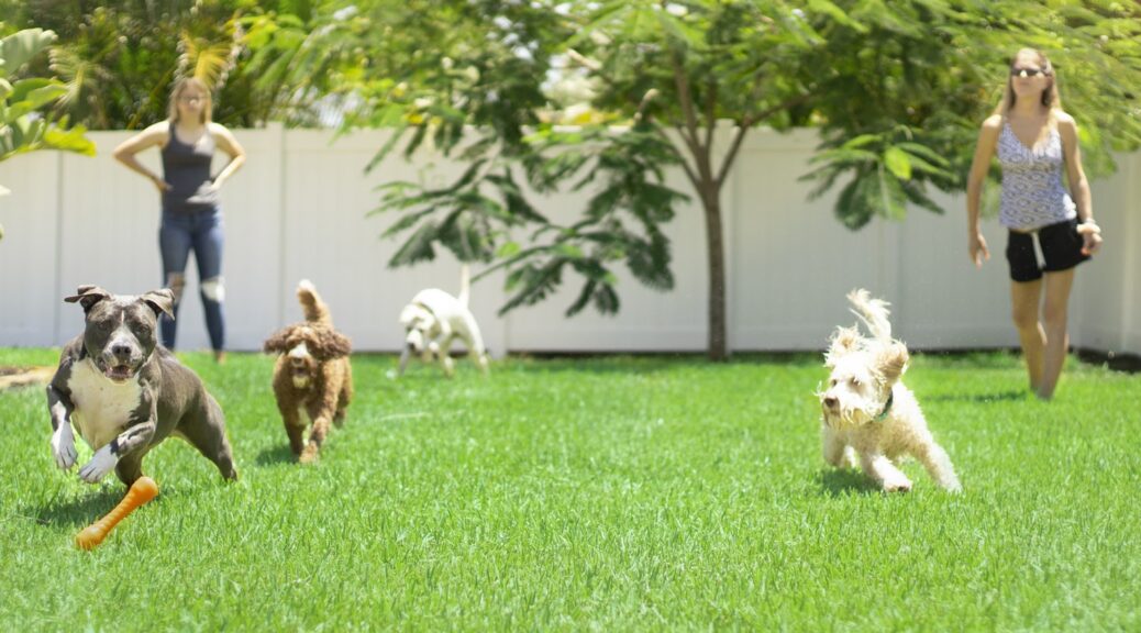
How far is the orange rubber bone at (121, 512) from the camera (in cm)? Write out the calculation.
Endpoints: (77, 547), (154, 481)
Physical span: about 28.7 cm
Span in pixels = sqrt((154 - 77)^2 + (547 - 481)^2) = 101 px
Focal length: about 1370 px
Depth = focal length * physical span / span in pixels = 1370 * 28.7 / 101 = 389.3 cm
